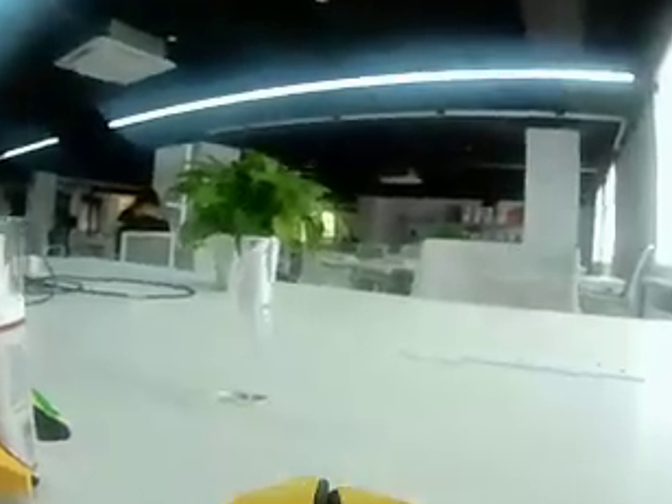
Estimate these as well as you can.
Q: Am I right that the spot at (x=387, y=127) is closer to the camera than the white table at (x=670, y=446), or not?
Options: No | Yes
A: No
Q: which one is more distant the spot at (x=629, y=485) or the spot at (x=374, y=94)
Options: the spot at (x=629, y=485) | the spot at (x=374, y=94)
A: the spot at (x=374, y=94)
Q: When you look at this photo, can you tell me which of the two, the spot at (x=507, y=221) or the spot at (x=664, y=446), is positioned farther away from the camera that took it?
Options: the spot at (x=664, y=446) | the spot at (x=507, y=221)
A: the spot at (x=507, y=221)
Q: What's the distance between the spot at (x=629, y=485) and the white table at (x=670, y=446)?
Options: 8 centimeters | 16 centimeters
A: 8 centimeters
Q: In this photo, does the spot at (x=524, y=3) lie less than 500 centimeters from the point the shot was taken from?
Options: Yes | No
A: Yes
